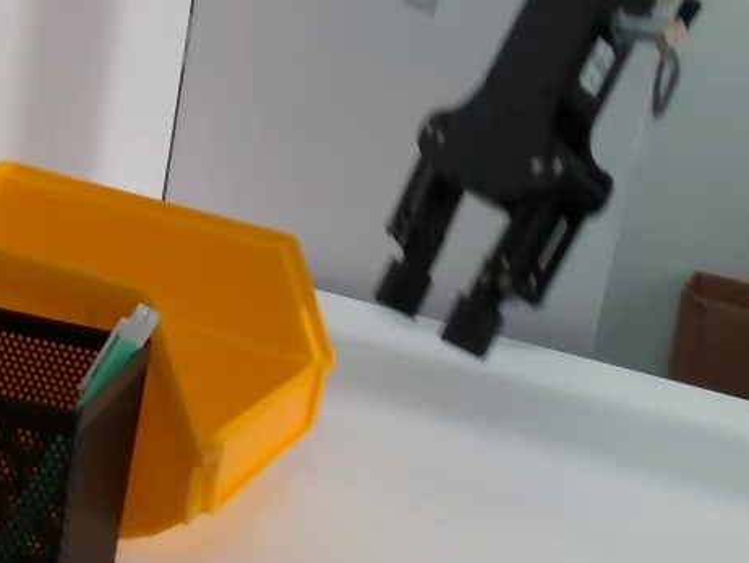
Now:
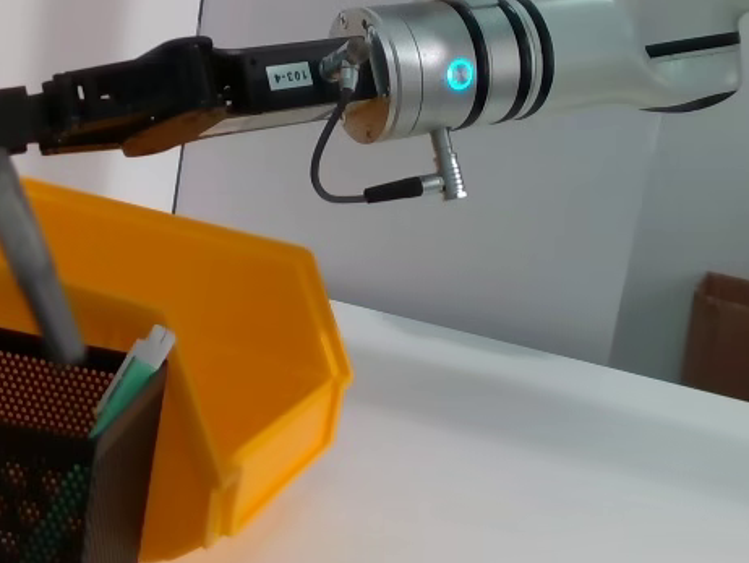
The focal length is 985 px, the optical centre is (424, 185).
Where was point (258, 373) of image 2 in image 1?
[242, 357]
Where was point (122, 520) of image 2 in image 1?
[104, 492]
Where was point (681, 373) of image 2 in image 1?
[668, 371]
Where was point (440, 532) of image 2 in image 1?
[418, 515]
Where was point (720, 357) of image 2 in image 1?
[707, 355]
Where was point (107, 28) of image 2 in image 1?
[99, 15]
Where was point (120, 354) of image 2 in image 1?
[105, 332]
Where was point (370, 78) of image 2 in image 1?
moved
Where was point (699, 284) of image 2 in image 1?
[687, 283]
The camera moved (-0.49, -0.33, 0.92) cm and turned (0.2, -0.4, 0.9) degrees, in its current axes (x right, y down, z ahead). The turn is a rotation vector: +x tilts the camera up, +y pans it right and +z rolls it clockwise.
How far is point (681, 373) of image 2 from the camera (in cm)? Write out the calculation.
Same point in image 1: (668, 371)
Lens distortion: small
Corrected for the turn = (668, 371) rotated by (-0.2, 0.4, -0.9) degrees = (678, 371)
Shift in x = 678 - 681 = -3 px, too small to triangulate
Estimated depth ~ 289.6 cm
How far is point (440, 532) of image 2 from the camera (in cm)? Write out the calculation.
Same point in image 1: (418, 515)
Lens distortion: small
Corrected for the turn = (418, 515) rotated by (-0.2, 0.4, -0.9) degrees = (430, 519)
Shift in y = 519 - 532 = -13 px
Pixels from centre = 519 - 185 = 334 px
Depth = (focal length * move down - pixels from centre * move ahead) / shift = (985 * (-0.33) - 334 * 0.92) / (-13) = (-325.05 - 307.28) / (-13) = -632.33 / (-13) = 48.6 cm
